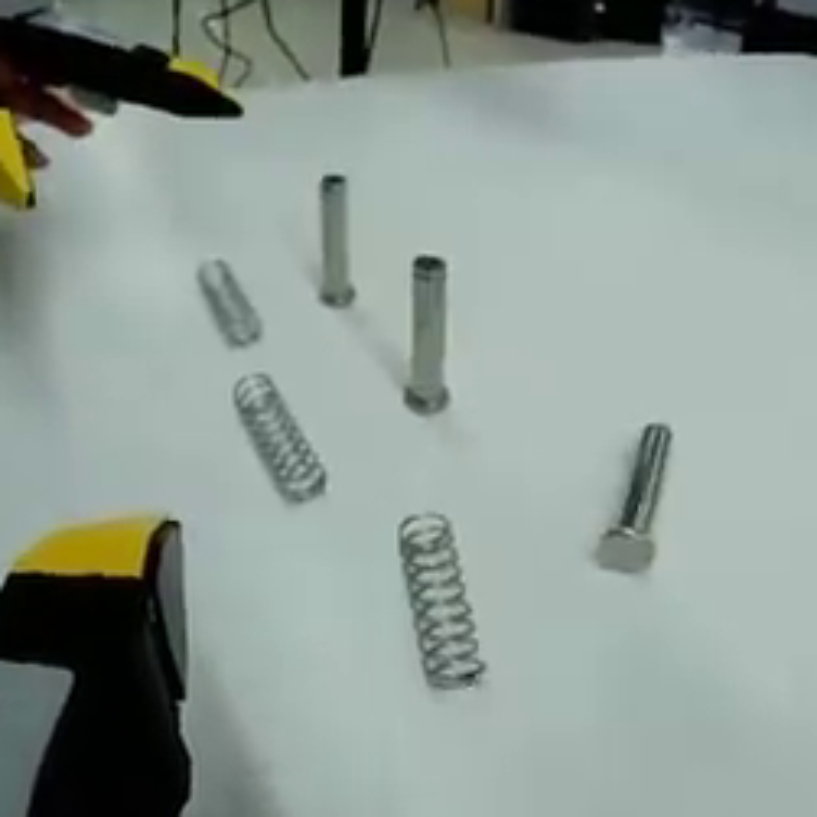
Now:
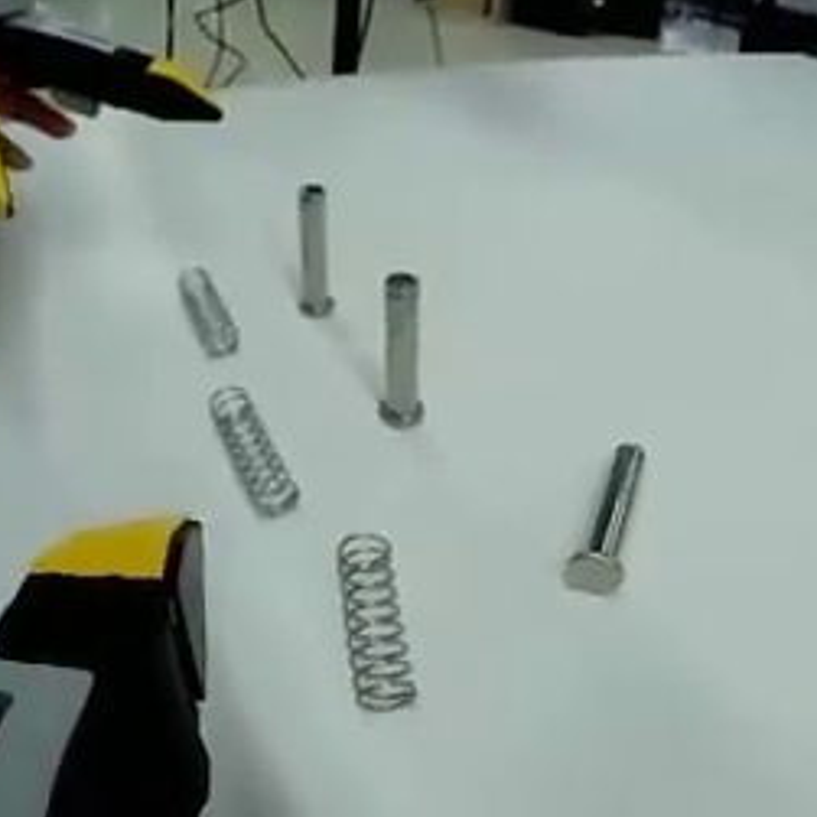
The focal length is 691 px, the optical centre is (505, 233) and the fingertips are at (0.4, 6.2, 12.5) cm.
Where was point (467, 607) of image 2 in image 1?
[498, 587]
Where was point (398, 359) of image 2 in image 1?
[425, 345]
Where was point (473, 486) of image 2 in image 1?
[502, 468]
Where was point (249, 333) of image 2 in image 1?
[271, 322]
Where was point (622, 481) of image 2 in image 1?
[651, 459]
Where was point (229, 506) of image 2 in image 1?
[254, 492]
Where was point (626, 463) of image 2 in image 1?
[654, 443]
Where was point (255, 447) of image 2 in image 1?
[281, 433]
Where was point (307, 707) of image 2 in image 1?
[325, 695]
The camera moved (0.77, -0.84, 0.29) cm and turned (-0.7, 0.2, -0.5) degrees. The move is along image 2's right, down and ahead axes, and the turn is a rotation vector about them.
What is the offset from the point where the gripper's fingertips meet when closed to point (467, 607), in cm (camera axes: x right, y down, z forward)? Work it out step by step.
Same point in image 1: (498, 587)
Lens distortion: too large to triangulate
Depth ≈ 17.6 cm
Right of the camera ≈ -1.1 cm
Down from the camera ≈ 10.7 cm
Offset = (right, down, depth) - fingertips = (-1.1, 10.7, 17.6) - (0.4, 6.2, 12.5) = (-1.5, 4.5, 5.1) cm
If I closed now, would that point be between the fingertips? no
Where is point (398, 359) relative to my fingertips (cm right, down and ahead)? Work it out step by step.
Same point in image 1: (425, 345)
Lens distortion: small
Corrected for the turn = (425, 345) rotated by (0.7, -0.2, 0.5) degrees = (422, 336)
Disparity in x = 422 - 398 = 24 px
Pixels from centre = 422 - 505 = -83 px
Depth = (focal length · move right - pixels from centre · move ahead) / disparity = (691 · 0.77 - (-83) · 0.29) / 24 = (532.07 - (-24.07)) / 24 = 556.14 / 24 = 23.2 cm
Right of the camera = (x - centre x) · depth / focal length = (398 - 505) · 23.2 / 691 = -3.6 cm
Down from the camera = (y - centre y) · depth / focal length = (359 - 233) · 23.2 / 691 = 4.2 cm
Offset = (right, down, depth) - fingertips = (-3.6, 4.2, 23.2) - (0.4, 6.2, 12.5) = (-4.0, -2.0, 10.7) cm
If I closed now, would that point be between the fingertips? no
